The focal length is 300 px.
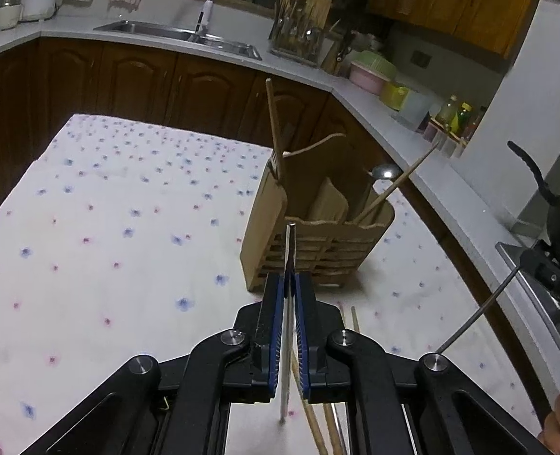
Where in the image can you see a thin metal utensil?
(287,274)

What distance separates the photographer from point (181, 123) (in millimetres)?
1256

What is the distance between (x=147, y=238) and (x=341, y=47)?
158.7 centimetres

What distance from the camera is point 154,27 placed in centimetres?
124.8

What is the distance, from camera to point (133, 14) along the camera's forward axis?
4.043ft

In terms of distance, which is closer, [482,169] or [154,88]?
[482,169]

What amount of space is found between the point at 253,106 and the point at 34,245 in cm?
116.7

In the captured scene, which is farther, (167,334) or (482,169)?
(482,169)

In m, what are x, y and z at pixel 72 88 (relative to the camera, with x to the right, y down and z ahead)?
(-0.946, -0.603, 1.004)

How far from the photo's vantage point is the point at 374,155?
92.8 centimetres

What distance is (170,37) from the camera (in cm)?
118.2

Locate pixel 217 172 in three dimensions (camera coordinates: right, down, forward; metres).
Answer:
(-0.109, -0.096, 0.509)

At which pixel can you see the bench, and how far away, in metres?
[105,225], 0.334 metres

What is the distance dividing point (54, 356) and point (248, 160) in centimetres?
47.4

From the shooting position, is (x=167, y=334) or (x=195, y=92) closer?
(x=167, y=334)

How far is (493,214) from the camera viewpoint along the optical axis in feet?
2.470

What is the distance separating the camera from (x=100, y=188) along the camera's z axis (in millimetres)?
376

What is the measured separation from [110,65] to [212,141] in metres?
0.879

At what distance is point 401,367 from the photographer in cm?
6.9
